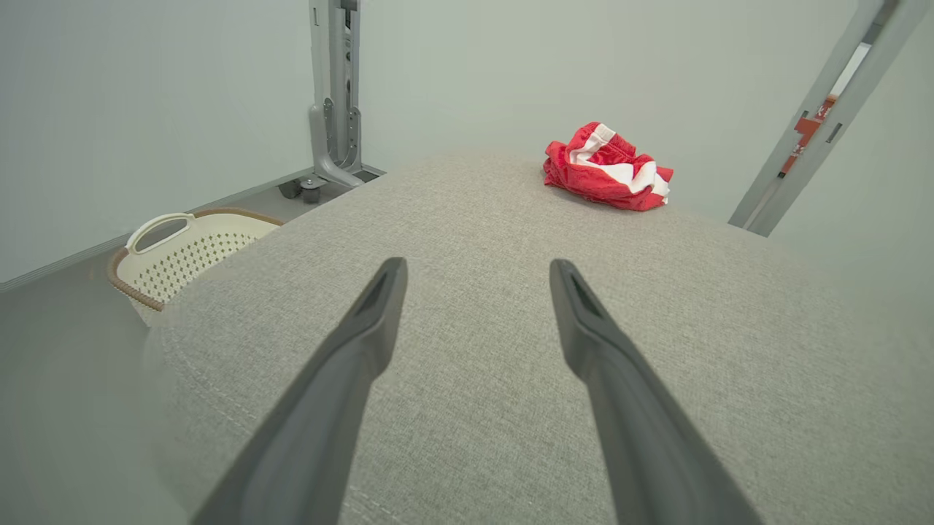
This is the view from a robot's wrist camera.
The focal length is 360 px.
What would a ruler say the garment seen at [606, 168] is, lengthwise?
~0.163 meters
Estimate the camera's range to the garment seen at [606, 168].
~0.396 meters
